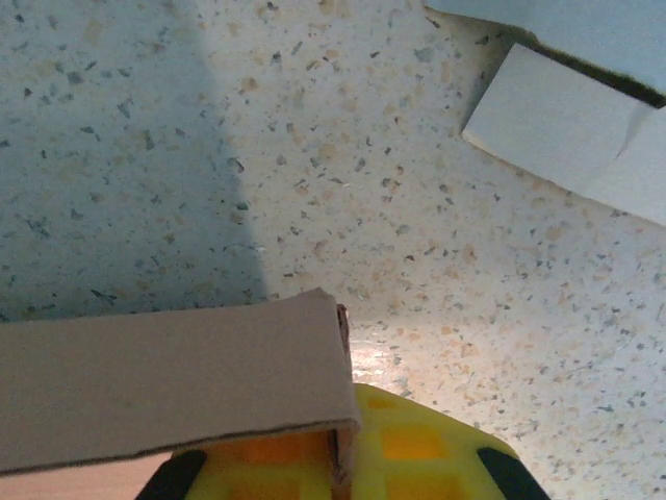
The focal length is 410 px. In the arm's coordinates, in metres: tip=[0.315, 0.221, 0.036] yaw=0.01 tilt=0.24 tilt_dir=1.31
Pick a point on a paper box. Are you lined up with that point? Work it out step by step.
Paper box: at (109, 388)
Where the gripper would land: (334, 354)
Offset right in the image ~ -0.041 m
Offset up in the image ~ 0.016 m (measured parallel to the ground, though from here the point appears below the landing spot)
Image right, in the arm's axes = (cos(yaw), sin(yaw)) = (cos(0.01), sin(0.01)) = (1.000, 0.010)
Image up, in the arm's axes = (-sin(yaw), cos(yaw)) = (-0.010, 1.000)
Move = offset right * image right + offset up * image up = -0.041 * (1.000, 0.010) + 0.016 * (-0.010, 1.000) = (-0.041, 0.016) m
New position = tip + move = (0.315, 0.221) + (-0.041, 0.016) = (0.274, 0.237) m
Length of the move = sqrt((-0.041)**2 + 0.016**2) = 0.044 m
Lined up (within 0.02 m)? 0.044 >= 0.02, so no
